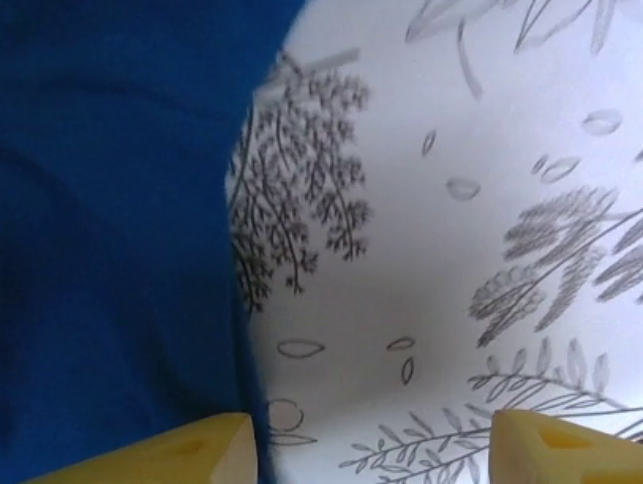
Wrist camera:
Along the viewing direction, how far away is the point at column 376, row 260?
10.5 cm
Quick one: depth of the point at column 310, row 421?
11.6 cm
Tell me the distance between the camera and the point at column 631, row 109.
9.6 cm
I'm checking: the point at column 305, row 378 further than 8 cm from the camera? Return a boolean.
true
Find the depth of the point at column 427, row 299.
10.7 cm
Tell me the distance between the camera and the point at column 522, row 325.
10.8 cm
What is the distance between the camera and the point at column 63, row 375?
10.6 cm
